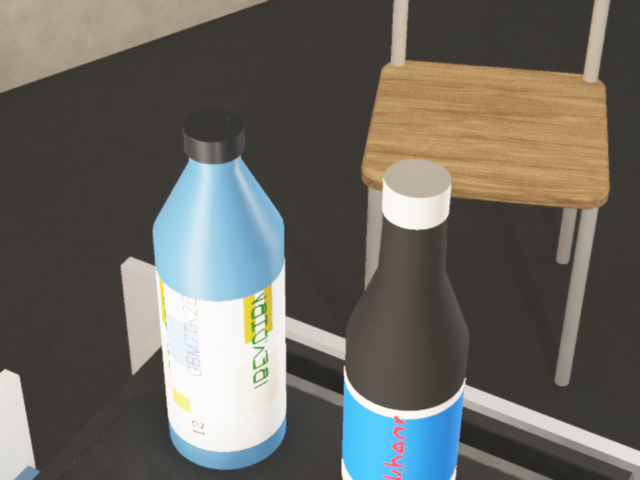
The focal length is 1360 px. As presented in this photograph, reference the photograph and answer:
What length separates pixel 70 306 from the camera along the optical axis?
2.826m

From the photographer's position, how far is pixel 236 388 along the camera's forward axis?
0.736m

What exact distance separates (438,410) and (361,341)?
5.2cm

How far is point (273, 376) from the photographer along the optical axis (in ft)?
2.460

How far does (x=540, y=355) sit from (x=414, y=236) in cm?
216.5

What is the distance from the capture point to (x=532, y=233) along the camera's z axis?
3032 mm

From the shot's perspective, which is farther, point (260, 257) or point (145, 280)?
point (145, 280)

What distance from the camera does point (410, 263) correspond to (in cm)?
61.5

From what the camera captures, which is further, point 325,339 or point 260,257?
point 325,339

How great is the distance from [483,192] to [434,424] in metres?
1.750

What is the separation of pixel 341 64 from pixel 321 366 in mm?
2785

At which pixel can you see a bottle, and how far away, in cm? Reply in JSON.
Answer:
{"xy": [406, 341], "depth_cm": 63.2}

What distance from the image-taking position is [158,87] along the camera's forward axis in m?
3.499

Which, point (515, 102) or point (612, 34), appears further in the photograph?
point (612, 34)

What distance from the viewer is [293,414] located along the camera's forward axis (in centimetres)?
81.0

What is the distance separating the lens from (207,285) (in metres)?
0.690

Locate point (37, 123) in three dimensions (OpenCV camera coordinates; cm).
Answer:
(-69.9, -28.8, 336.3)

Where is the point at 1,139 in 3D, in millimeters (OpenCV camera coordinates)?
(-775, -244, 3307)
